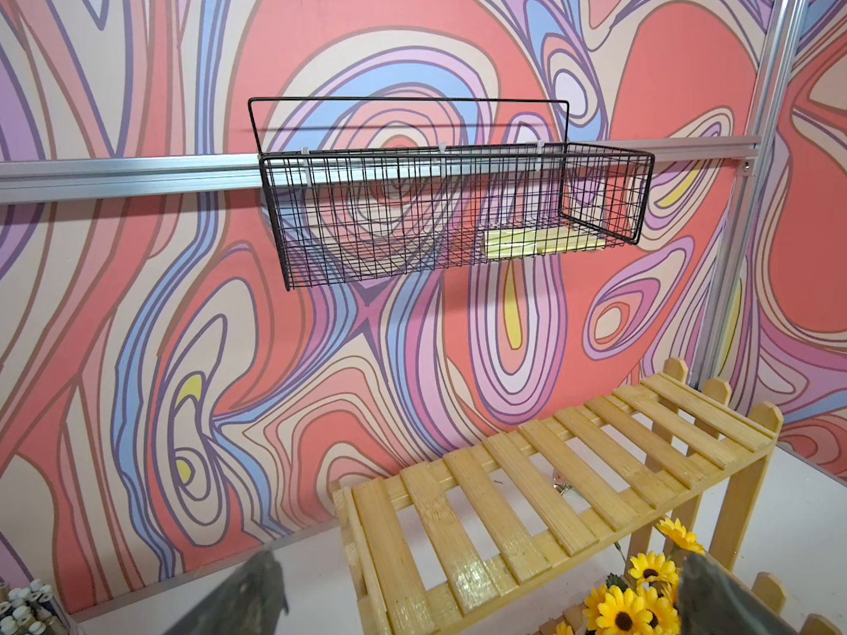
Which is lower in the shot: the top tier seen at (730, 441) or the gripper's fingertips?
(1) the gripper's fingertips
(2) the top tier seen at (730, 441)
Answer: 1
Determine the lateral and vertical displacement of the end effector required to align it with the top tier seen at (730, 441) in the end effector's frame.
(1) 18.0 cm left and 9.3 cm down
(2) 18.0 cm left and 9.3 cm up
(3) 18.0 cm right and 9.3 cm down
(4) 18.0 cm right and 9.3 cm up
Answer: 3
